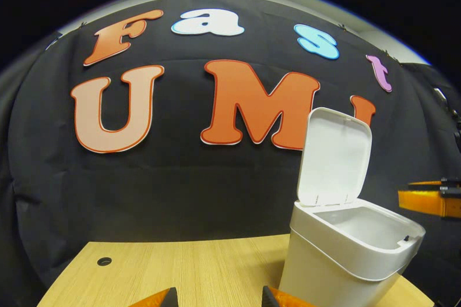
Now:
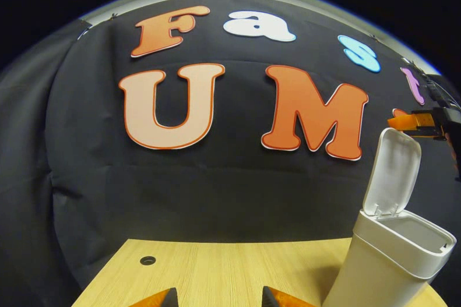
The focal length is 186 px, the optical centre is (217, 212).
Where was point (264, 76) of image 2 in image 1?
[204, 72]
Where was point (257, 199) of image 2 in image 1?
[203, 196]
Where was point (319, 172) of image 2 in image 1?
[266, 164]
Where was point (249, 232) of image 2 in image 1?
[200, 230]
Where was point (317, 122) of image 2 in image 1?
[260, 114]
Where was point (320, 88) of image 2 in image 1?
[264, 78]
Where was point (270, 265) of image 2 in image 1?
[223, 262]
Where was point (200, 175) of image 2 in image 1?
[144, 175]
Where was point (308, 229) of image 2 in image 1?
[263, 224]
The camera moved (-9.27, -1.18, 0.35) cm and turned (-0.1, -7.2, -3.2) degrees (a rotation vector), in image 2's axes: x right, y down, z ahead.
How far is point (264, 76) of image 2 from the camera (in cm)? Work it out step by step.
Match in image 1: (204, 72)
Lens distortion: too large to triangulate
Estimated depth ≈ 37.0 cm
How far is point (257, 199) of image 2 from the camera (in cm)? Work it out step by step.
Match in image 1: (203, 196)
Lens distortion: small
Corrected for the turn = (203, 196) rotated by (0.1, 7.2, 3.2) degrees = (227, 196)
Disparity in x = 227 - 257 = -30 px
Pixels from centre = 227 - 217 = 10 px
Depth = (focal length · move right - pixels from centre · move ahead) / disparity = (186 · (-9.27) - 10 · 0.35) / (-30) = (-1724.22 - 3.5) / (-30) = -1727.72 / (-30) = 57.6 cm
